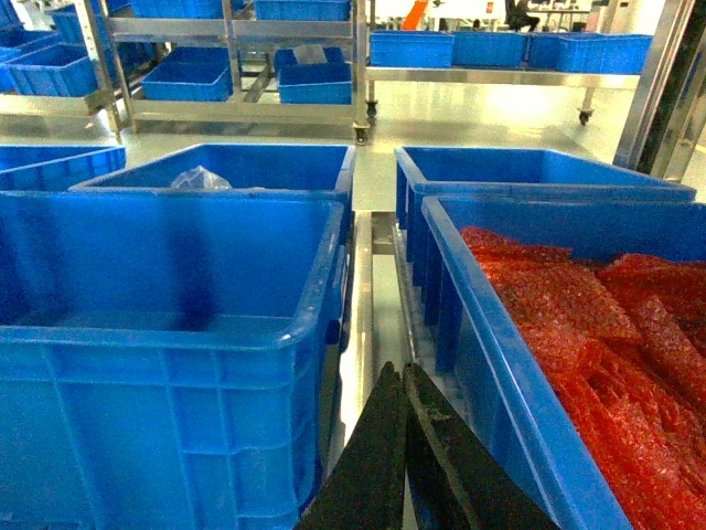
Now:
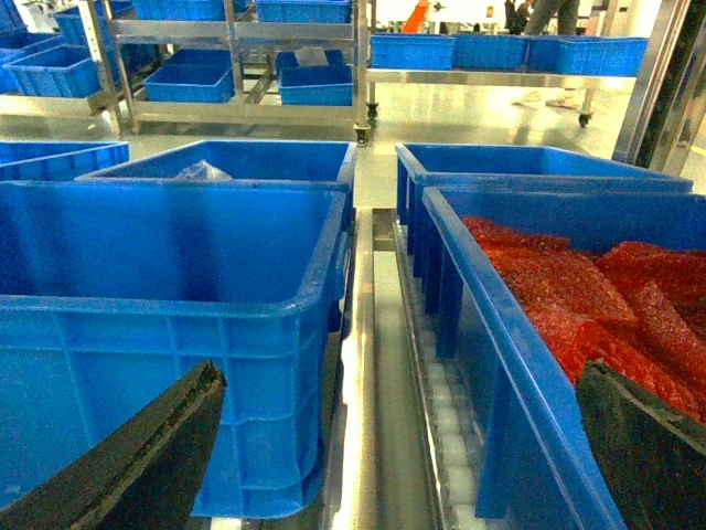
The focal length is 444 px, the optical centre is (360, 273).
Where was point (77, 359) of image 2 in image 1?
[68, 390]
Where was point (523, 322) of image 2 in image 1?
[524, 355]
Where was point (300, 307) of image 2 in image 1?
[296, 338]
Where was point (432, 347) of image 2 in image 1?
[432, 358]
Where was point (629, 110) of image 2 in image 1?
[632, 111]
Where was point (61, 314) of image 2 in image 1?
[50, 346]
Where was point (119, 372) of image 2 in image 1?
[111, 403]
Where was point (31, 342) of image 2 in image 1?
[20, 374]
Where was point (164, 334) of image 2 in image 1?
[157, 365]
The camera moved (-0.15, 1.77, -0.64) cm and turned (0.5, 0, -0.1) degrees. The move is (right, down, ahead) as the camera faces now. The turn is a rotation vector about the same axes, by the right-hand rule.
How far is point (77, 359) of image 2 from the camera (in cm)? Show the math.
Match in image 1: (68, 390)
Lens distortion: small
Corrected for the turn = (68, 390) rotated by (-0.5, 0, 0.1) degrees = (67, 394)
Disparity in y = 394 - 359 = 35 px
Pixels from centre = 394 - 273 = 121 px
Depth = (focal length * move down - pixels from centre * move ahead) / disparity = (444 * 1.77 - 121 * (-0.64)) / 35 = (785.88 - (-77.44)) / 35 = 863.32 / 35 = 24.7 cm
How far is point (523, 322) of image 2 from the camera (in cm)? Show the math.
Match in image 1: (524, 355)
Lens distortion: small
Corrected for the turn = (524, 355) rotated by (-0.5, 0, 0.1) degrees = (524, 359)
Disparity in y = 359 - 322 = 37 px
Pixels from centre = 359 - 273 = 86 px
Depth = (focal length * move down - pixels from centre * move ahead) / disparity = (444 * 1.77 - 86 * (-0.64)) / 37 = (785.88 - (-55.04)) / 37 = 840.92 / 37 = 22.7 cm
